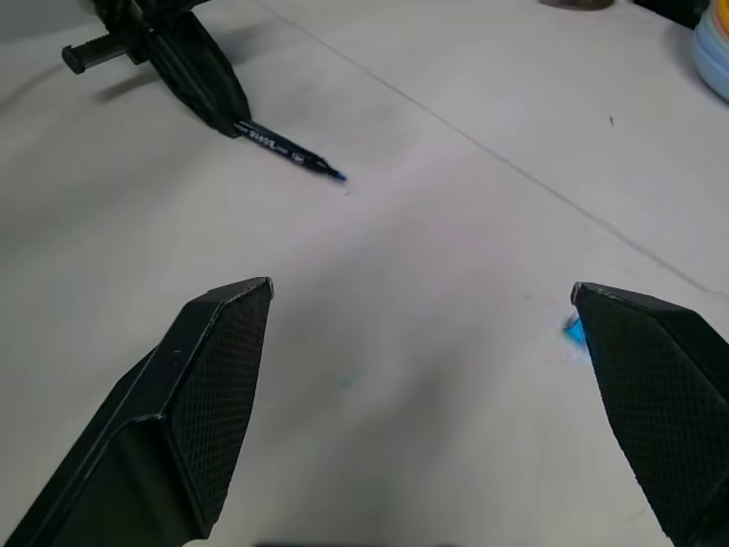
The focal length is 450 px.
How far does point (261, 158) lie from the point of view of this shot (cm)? Roughly 29.0 cm.
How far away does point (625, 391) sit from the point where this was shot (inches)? Roughly 3.2 in.
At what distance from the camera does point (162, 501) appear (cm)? Roughly 6.2 cm.
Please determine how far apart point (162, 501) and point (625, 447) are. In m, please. Roughly 0.079 m.
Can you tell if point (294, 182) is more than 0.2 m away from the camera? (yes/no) Yes.
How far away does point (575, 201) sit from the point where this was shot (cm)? Roughly 31.9 cm.
